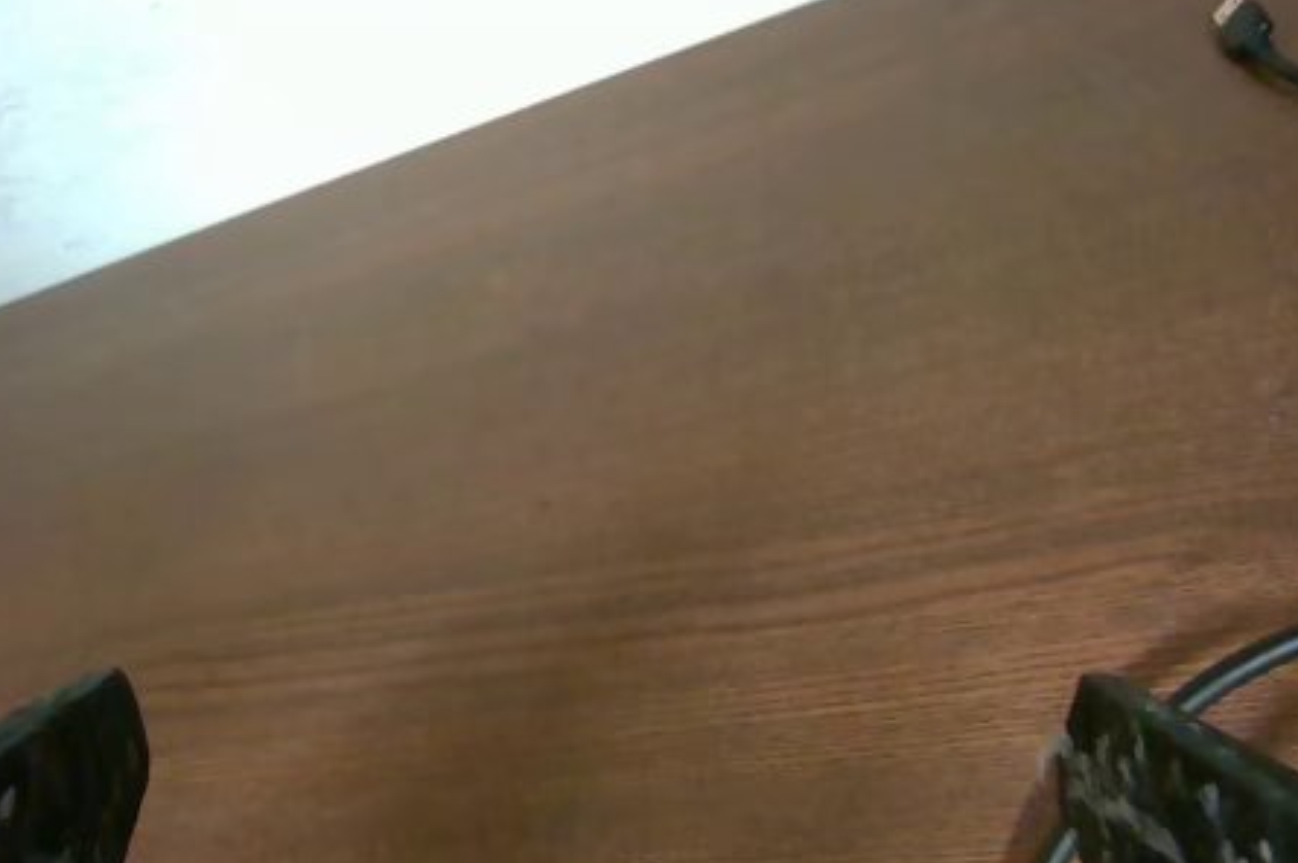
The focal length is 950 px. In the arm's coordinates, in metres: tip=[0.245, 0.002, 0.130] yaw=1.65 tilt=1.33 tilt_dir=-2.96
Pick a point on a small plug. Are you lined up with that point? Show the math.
Small plug: at (1241, 18)
Where the gripper would land if lowered vertically: below the picture
Offset right in the picture: about 0.210 m
Offset up in the picture: about 0.318 m
Picture right, in the arm's axes = (cos(yaw), sin(yaw)) = (cos(1.65), sin(1.65)) = (-0.079, 0.997)
Picture up, in the arm's axes = (-sin(yaw), cos(yaw)) = (-0.997, -0.079)
Move = offset right * picture right + offset up * picture up = 0.210 * (-0.079, 0.997) + 0.318 * (-0.997, -0.079) = (-0.334, 0.184) m
New position = tip + move = (0.245, 0.002) + (-0.334, 0.184) = (-0.089, 0.186) m
Length of the move = sqrt((-0.334)^2 + 0.184^2) = 0.381 m
Lined up (within 0.02 m)? 0.381 >= 0.02, so no
